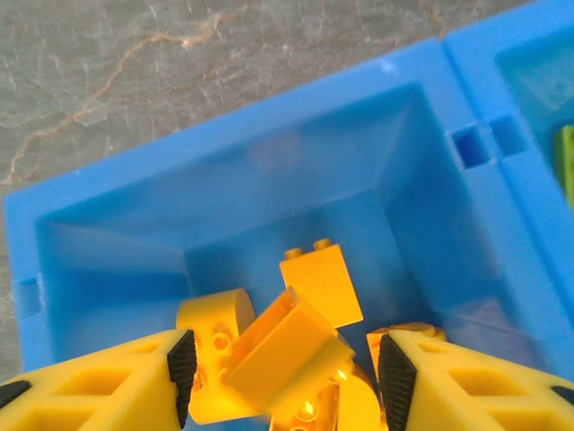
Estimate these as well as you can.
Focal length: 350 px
what's the in-plane offset to the blue bin at (373,159) from the tool tip's line
Roughly is fine. Answer in a sentence.
The planar move that aligns the end effector with the blue bin at (373,159) is 38 mm right and 27 mm up.
what's the in-plane offset to the lime green lego from the tool tip's line
Roughly is fine. Answer in a sentence.
The planar move that aligns the end effector with the lime green lego is 150 mm right and 28 mm up.
i need the depth for the blue bin at (373,159)
Roughly is fine. Answer in a sentence.
The blue bin at (373,159) is at a depth of 157 mm.
